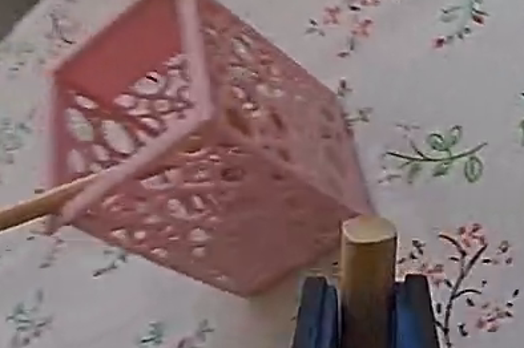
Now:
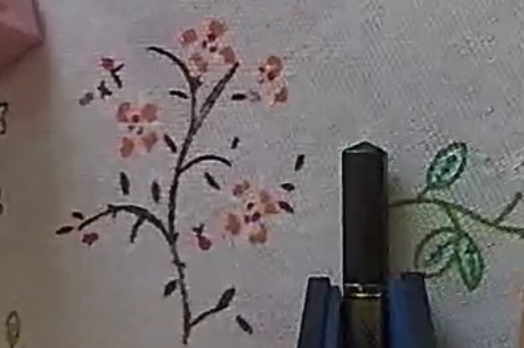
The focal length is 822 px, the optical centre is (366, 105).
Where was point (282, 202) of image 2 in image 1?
[506, 312]
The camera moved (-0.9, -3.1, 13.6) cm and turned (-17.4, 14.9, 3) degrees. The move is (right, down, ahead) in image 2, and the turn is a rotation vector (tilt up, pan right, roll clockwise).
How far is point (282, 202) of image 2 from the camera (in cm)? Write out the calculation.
Match in image 1: (506, 312)
Lens distortion: too large to triangulate
Depth by eye ≈ 13.6 cm
